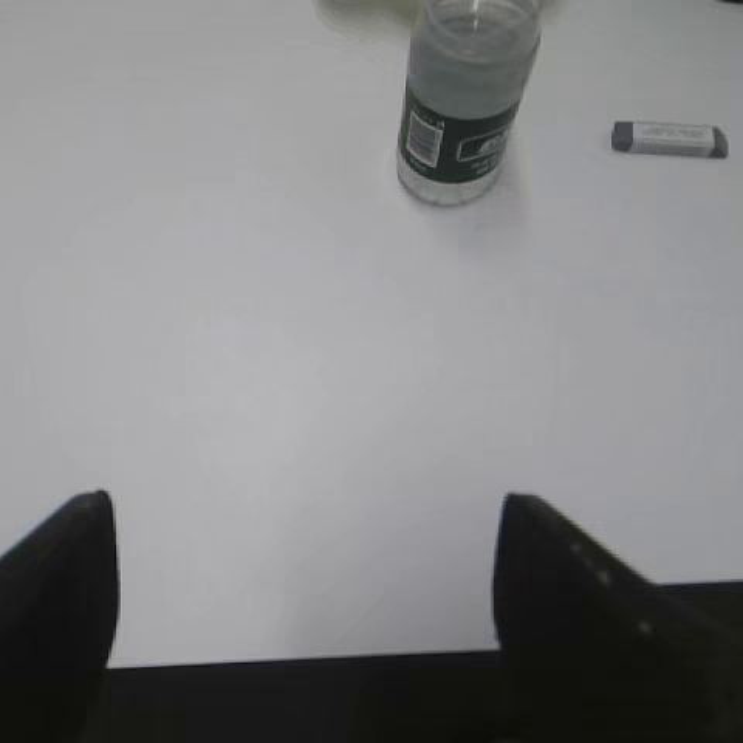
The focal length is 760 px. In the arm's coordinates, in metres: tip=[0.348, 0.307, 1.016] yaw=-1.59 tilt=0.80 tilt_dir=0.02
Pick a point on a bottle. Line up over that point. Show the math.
Bottle: pixel (472, 54)
Where the gripper would land: (314, 650)
Error right in the picture ≈ 0.073 m
Error up in the picture ≈ 0.238 m
Picture right, in the arm's axes = (cos(yaw), sin(yaw)) = (cos(-1.59), sin(-1.59)) = (-0.019, -1.000)
Picture up, in the arm's axes = (-sin(yaw), cos(yaw)) = (1.000, -0.019)
Move = error right * picture right + error up * picture up = 0.073 * (-0.019, -1.000) + 0.238 * (1.000, -0.019) = (0.237, -0.078) m
Target = tip + move = (0.348, 0.307) + (0.237, -0.078) = (0.585, 0.229) m
Distance to move = sqrt(0.237^2 + (-0.078)^2) = 0.250 m
Lined up to begin with (within 0.02 m)? 0.250 >= 0.02, so no
